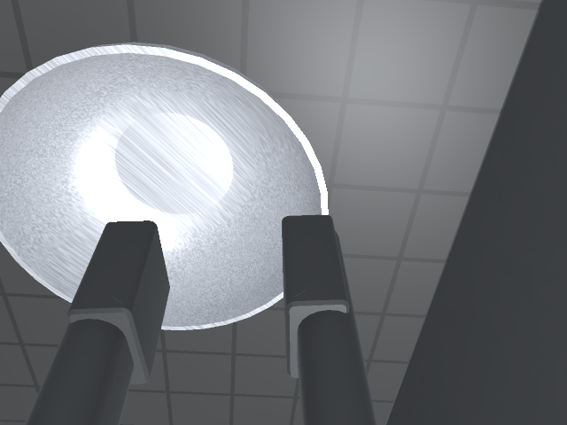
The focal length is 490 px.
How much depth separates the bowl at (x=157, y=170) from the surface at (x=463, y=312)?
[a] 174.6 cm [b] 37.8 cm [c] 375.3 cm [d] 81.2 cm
d

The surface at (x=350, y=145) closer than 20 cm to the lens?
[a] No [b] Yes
a

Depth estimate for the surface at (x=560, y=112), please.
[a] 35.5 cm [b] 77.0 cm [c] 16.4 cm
b

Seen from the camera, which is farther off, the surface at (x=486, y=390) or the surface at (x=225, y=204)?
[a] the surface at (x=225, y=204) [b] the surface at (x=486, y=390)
b

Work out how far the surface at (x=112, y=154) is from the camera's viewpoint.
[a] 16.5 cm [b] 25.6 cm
b

